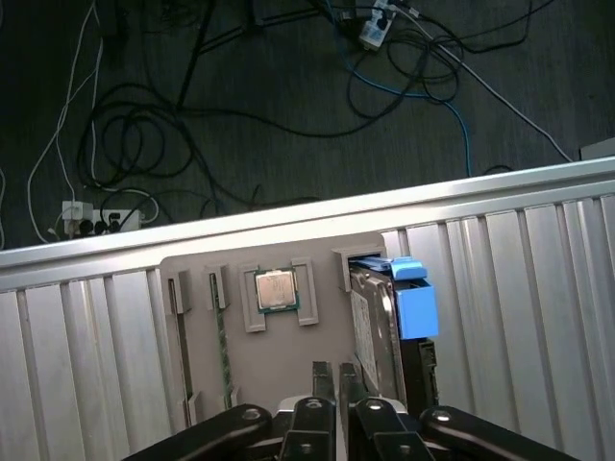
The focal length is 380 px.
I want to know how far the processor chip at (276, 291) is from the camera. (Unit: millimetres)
334

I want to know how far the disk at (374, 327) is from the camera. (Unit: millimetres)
240

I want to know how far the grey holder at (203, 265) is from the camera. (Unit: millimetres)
344

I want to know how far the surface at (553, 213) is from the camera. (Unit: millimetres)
363

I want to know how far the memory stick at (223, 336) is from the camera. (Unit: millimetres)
332

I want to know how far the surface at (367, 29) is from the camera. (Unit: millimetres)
1144

